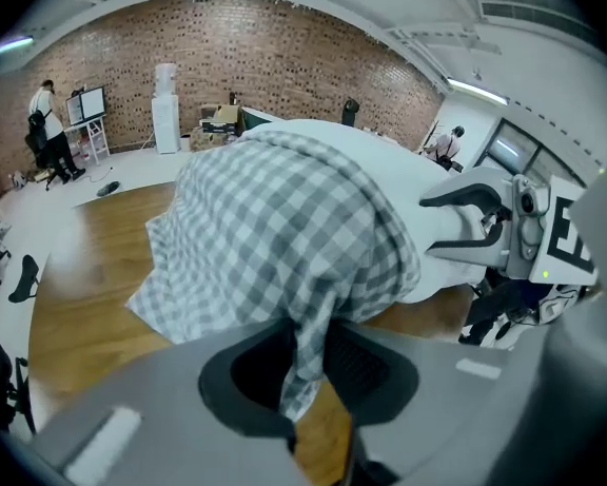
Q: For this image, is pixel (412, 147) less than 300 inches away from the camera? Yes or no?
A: Yes
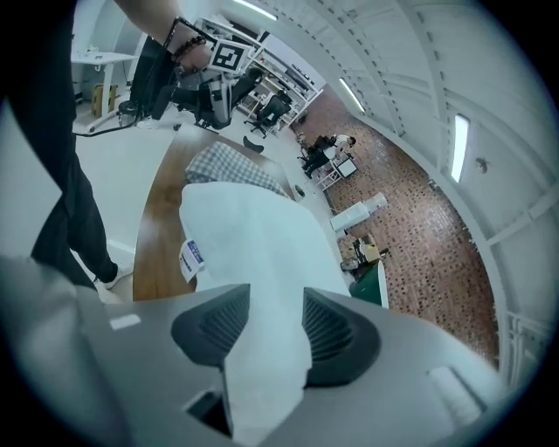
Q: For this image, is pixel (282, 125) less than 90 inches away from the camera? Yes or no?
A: No
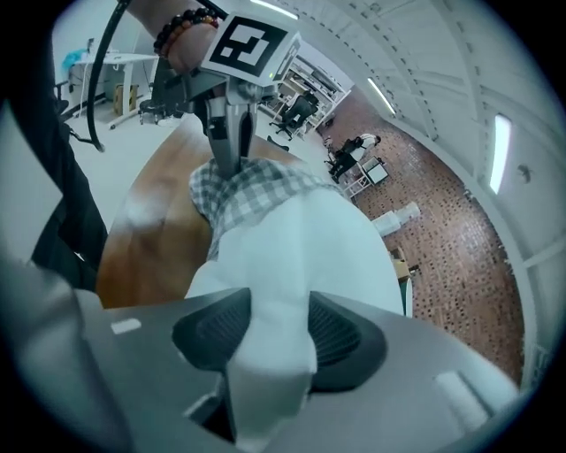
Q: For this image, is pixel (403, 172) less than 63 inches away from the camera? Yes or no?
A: No
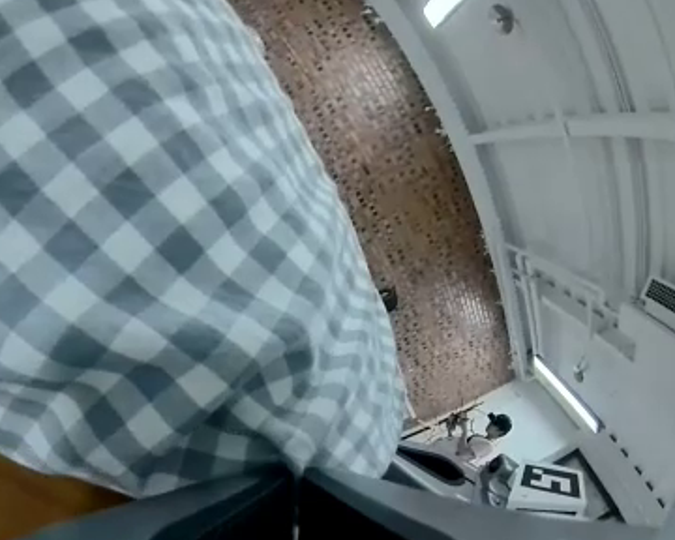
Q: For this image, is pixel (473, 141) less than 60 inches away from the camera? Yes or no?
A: No
